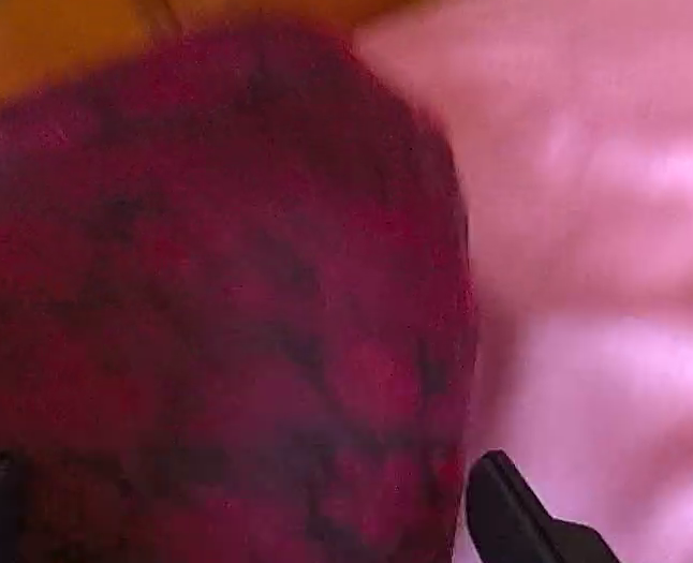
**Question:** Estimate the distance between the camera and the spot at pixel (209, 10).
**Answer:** 0.468 m

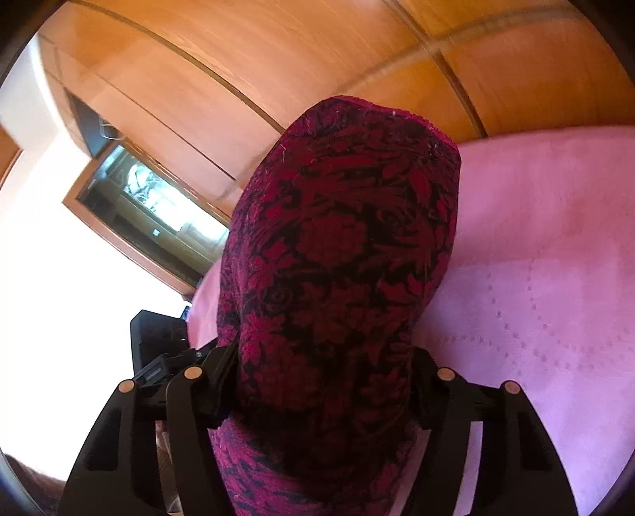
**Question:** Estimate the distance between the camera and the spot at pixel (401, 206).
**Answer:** 0.079 m

